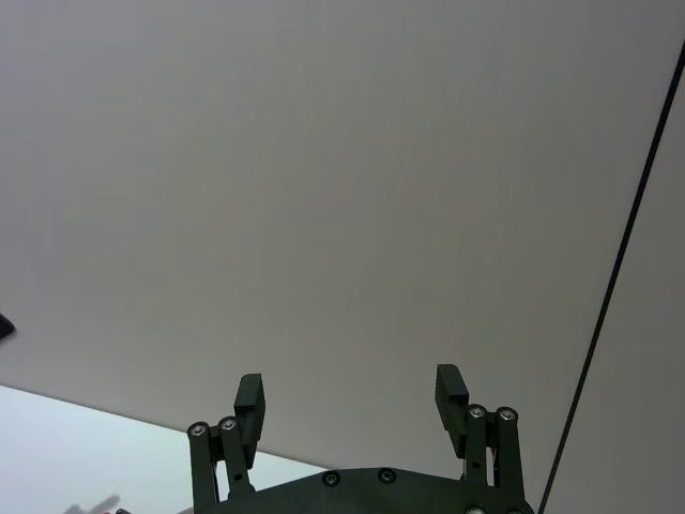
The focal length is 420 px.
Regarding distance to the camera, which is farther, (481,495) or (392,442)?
(392,442)

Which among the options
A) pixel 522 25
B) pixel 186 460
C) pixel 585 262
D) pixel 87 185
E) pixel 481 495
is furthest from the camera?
pixel 186 460

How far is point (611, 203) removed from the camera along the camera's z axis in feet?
0.859

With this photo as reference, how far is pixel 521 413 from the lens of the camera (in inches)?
13.60

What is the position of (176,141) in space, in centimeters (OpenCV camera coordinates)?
(-13.1, -9.3, 33.8)

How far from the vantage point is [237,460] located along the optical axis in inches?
4.87

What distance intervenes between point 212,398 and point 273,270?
18.8 centimetres

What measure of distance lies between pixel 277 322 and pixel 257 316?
0.021m

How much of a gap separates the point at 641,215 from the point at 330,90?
214 mm

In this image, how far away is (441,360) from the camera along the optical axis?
349 mm

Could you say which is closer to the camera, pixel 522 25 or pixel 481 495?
pixel 481 495

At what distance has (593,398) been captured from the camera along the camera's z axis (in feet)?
1.051

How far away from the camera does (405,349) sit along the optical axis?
1.168ft

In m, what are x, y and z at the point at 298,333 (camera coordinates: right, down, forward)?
(-0.037, 0.069, 0.384)

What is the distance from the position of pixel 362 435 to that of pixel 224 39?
362 mm

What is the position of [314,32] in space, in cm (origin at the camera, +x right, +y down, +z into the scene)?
(-1.6, -14.4, 26.9)

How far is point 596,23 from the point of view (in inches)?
8.82

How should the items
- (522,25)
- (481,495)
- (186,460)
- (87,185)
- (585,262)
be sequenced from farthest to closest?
1. (186,460)
2. (87,185)
3. (585,262)
4. (522,25)
5. (481,495)

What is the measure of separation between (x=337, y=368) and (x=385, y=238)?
140 mm

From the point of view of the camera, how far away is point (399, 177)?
29.6 centimetres

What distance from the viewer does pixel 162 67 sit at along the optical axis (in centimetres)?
31.2

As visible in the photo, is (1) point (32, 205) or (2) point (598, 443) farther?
(1) point (32, 205)

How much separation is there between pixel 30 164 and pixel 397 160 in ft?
1.136
